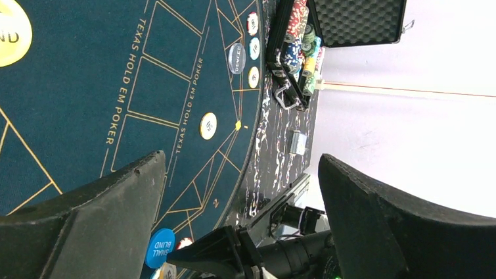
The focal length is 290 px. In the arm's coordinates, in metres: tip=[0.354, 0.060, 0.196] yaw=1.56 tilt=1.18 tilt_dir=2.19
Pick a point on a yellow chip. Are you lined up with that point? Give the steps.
Yellow chip: at (0, 25)
Spot straight below the gripper: (48, 116)
Error right in the image ≈ -0.020 m
Error up in the image ≈ 0.068 m
Image right, in the arm's axes = (cos(yaw), sin(yaw)) = (cos(1.56), sin(1.56)) = (0.011, 1.000)
Image up, in the arm's axes = (-sin(yaw), cos(yaw)) = (-1.000, 0.011)
Move = error right × image right + error up × image up = -0.020 × (0.011, 1.000) + 0.068 × (-1.000, 0.011) = (-0.068, -0.019) m
Goal = tip + move = (0.354, 0.060) + (-0.068, -0.019) = (0.286, 0.041) m
Length of the move = √((-0.068)² + (-0.019)²) = 0.071 m
Lined up (within 0.02 m)? 0.071 ≥ 0.02, so no
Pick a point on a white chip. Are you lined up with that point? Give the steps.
White chip: at (207, 126)
Spot straight below the gripper: (48, 116)
Error right in the image ≈ 0.216 m
Error up in the image ≈ -0.069 m
Image right, in the arm's axes = (cos(yaw), sin(yaw)) = (cos(1.56), sin(1.56)) = (0.011, 1.000)
Image up, in the arm's axes = (-sin(yaw), cos(yaw)) = (-1.000, 0.011)
Move = error right × image right + error up × image up = 0.216 × (0.011, 1.000) + (-0.069) × (-1.000, 0.011) = (0.071, 0.215) m
Goal = tip + move = (0.354, 0.060) + (0.071, 0.215) = (0.425, 0.275) m
Length of the move = √(0.071² + 0.215²) = 0.226 m
Lined up (within 0.02 m)? 0.226 ≥ 0.02, so no
